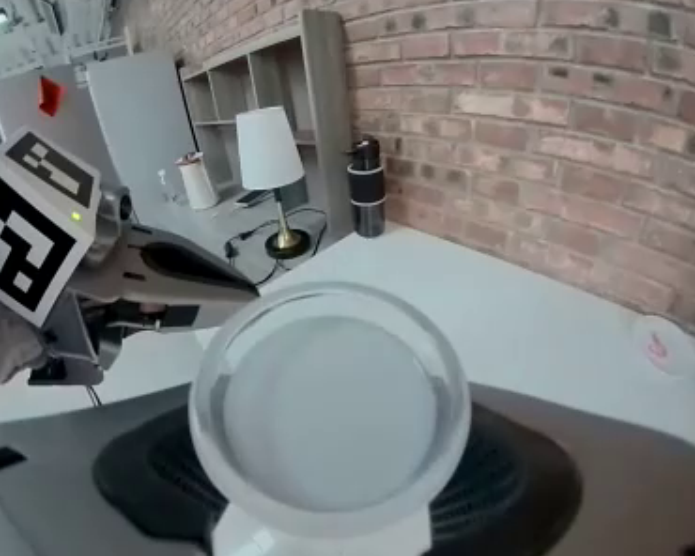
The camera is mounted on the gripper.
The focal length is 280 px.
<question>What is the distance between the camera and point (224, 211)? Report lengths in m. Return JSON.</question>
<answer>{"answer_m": 1.005}</answer>
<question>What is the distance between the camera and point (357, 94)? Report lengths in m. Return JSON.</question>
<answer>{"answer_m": 0.646}</answer>
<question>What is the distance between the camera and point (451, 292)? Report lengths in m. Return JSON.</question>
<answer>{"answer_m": 0.567}</answer>
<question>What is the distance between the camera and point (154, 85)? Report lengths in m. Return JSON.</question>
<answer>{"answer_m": 1.107}</answer>
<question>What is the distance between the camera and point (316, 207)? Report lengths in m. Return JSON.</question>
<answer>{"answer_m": 0.955}</answer>
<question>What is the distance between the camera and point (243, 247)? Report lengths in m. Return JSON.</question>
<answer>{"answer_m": 0.794}</answer>
